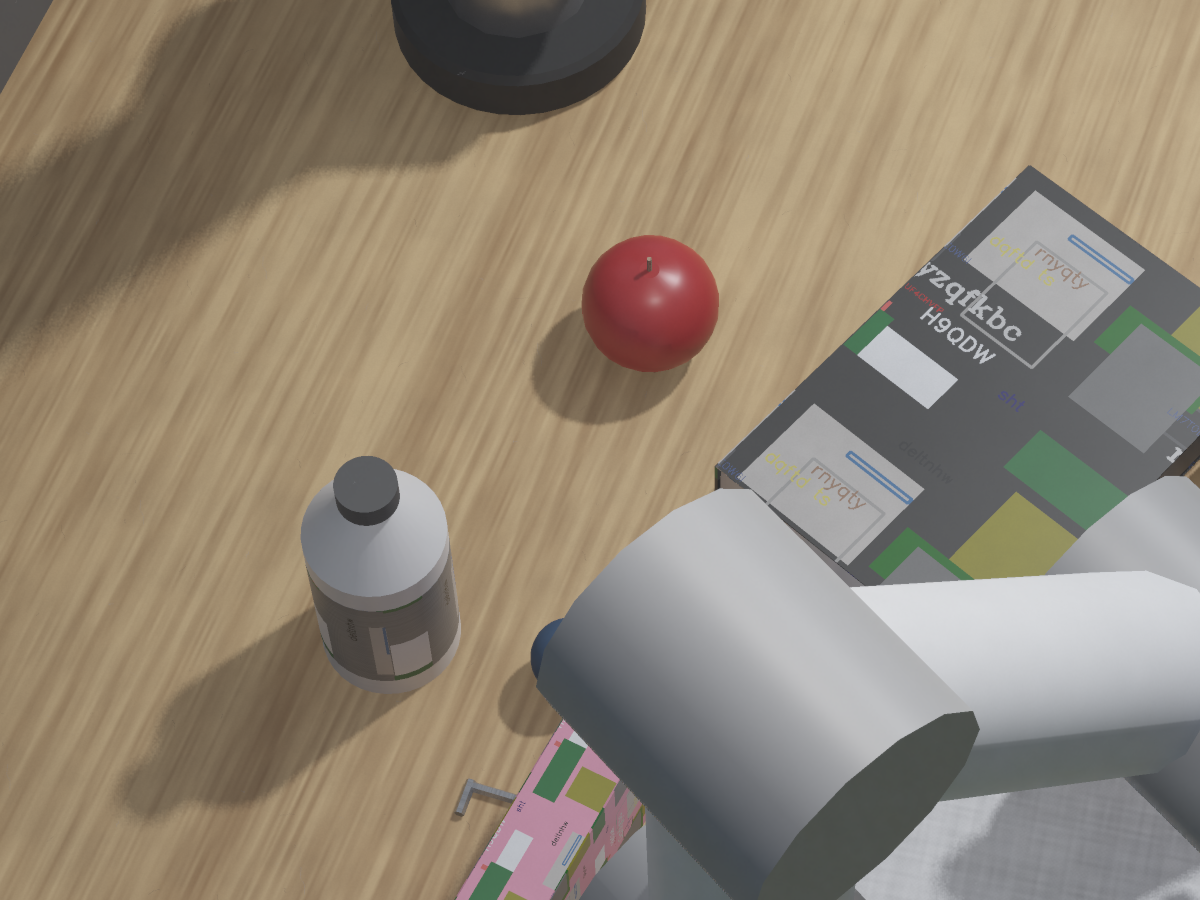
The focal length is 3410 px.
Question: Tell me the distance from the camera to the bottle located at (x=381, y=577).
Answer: 1.59 m

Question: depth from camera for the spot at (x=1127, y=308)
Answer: 1.75 m

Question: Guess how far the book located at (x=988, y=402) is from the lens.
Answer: 1.72 m

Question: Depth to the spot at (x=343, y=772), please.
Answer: 1.67 m

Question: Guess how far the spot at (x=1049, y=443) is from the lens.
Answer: 1.71 m

